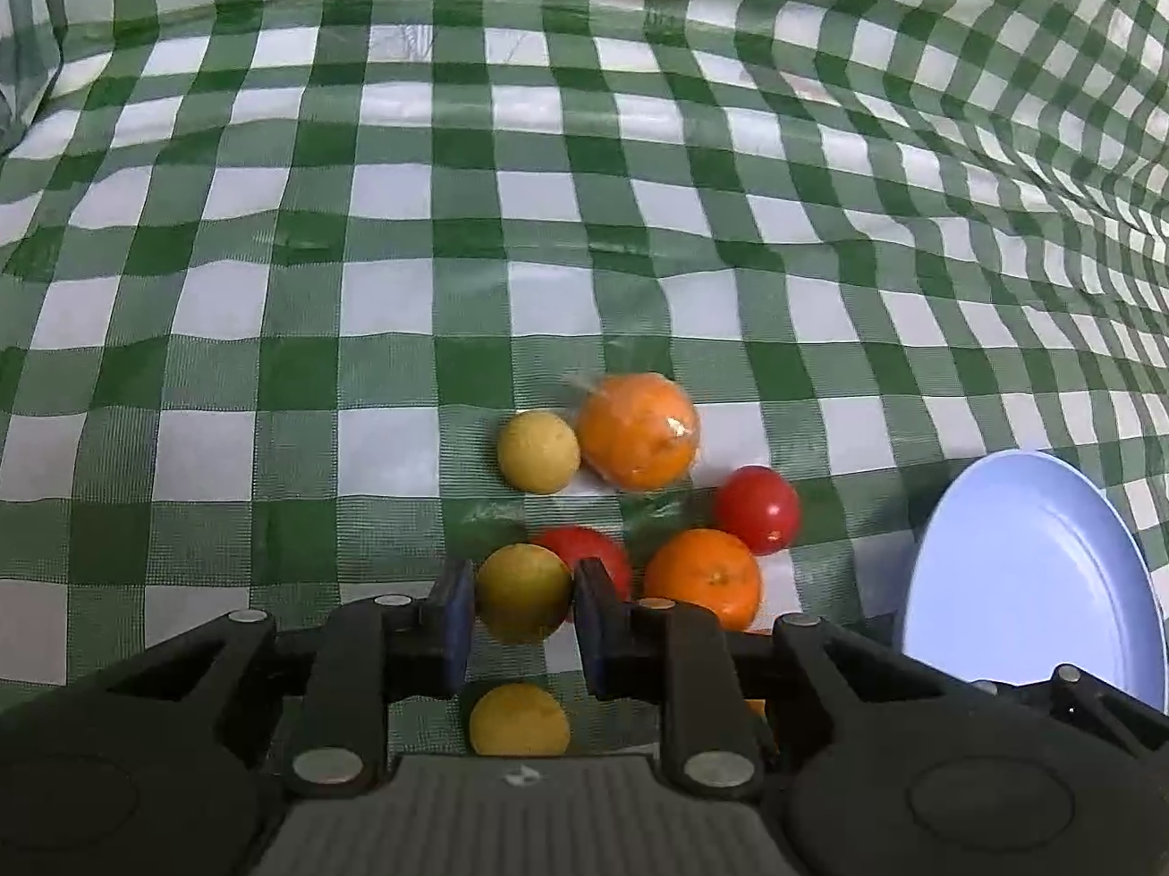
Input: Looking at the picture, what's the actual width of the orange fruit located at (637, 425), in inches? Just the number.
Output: 1.5
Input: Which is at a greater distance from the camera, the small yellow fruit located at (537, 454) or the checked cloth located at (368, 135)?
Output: checked cloth
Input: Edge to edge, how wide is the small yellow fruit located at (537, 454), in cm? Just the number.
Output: 2.6
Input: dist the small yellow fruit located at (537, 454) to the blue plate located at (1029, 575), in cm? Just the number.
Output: 23.1
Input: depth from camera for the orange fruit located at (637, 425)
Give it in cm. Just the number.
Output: 20.0
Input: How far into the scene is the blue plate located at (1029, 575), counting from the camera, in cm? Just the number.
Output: 22.8
